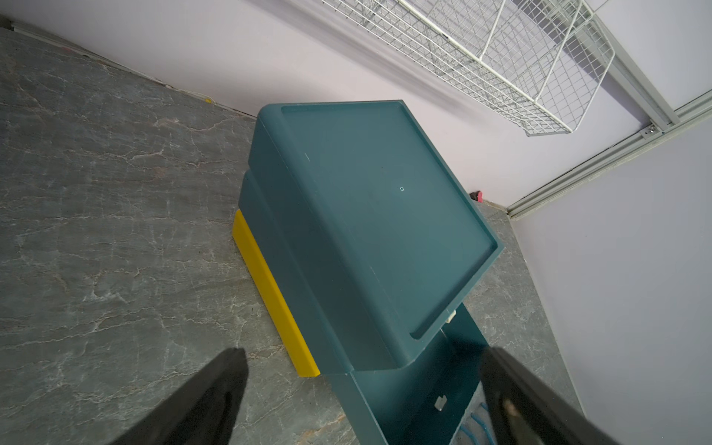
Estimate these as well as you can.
<question>sideways offset the yellow strip @ [270, 292] vs gripper
Reply in plain English.</question>
<answer>Maybe 105 mm to the left.</answer>
<question>Let me know the depth of the yellow strip @ [270, 292]. Reply in plain English.</question>
<answer>297 mm.</answer>
